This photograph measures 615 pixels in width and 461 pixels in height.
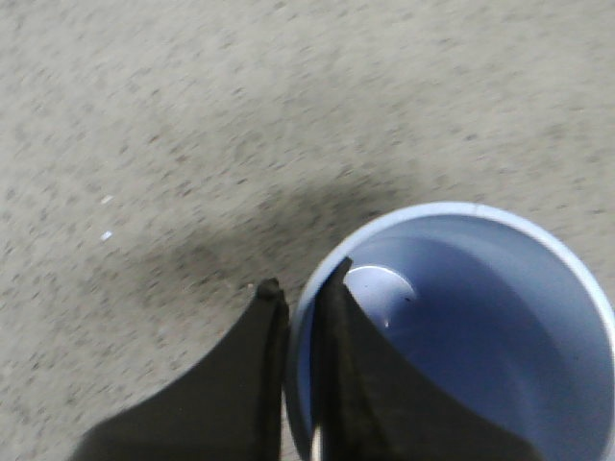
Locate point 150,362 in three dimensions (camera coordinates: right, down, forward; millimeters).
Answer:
(-70, 68, 210)

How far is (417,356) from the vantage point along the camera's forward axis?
183 millimetres

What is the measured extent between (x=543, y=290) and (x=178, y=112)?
17.3cm

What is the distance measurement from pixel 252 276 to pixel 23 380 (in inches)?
4.22

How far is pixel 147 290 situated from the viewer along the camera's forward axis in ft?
0.701

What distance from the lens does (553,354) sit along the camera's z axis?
5.20 inches

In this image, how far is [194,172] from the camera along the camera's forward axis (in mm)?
223

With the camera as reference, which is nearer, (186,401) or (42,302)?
(186,401)

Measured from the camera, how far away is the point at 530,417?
135 millimetres

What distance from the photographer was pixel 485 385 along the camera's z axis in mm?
153

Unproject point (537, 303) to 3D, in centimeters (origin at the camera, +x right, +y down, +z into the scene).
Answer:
(6.6, 2.7, 13.6)

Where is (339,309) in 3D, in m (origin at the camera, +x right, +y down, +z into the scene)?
(0.007, 0.022, 0.102)

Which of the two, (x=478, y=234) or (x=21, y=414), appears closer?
(x=478, y=234)

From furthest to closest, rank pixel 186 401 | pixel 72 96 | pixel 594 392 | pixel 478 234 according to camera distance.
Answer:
1. pixel 72 96
2. pixel 478 234
3. pixel 594 392
4. pixel 186 401

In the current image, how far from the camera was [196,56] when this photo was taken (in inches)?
9.08

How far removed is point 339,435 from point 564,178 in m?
0.204

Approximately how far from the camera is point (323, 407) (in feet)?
0.309

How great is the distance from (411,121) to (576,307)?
12.9 cm

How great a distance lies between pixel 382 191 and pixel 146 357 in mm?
132

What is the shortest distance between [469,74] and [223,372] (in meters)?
0.209

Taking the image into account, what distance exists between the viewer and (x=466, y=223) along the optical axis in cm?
13.3

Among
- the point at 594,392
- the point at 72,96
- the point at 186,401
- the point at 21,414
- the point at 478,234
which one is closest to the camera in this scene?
the point at 186,401

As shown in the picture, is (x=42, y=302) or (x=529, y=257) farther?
(x=42, y=302)
